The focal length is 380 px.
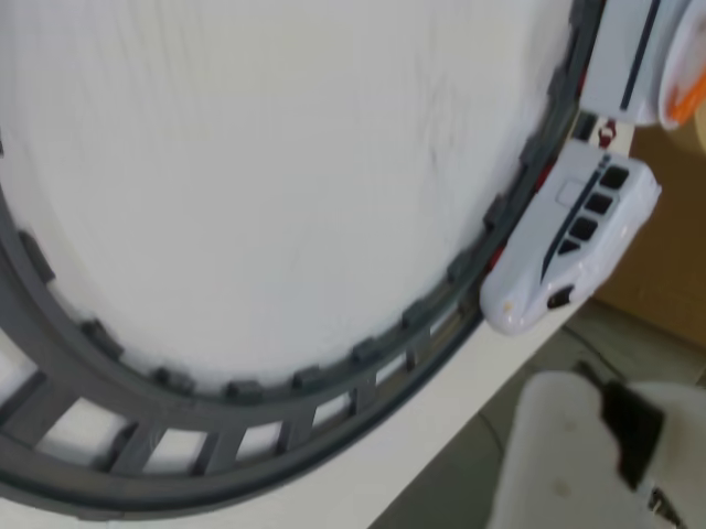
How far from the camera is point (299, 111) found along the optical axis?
0.087 m

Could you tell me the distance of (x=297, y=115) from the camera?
88mm

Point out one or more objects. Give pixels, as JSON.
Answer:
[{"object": "sushi", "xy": [687, 93]}, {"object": "Shinkansen", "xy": [568, 244]}]

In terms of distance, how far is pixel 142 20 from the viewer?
63 millimetres

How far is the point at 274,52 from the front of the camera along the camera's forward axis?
7.9 cm

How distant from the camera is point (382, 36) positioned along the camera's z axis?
0.299 ft

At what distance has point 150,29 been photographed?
64mm

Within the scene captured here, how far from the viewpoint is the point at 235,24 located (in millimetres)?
72
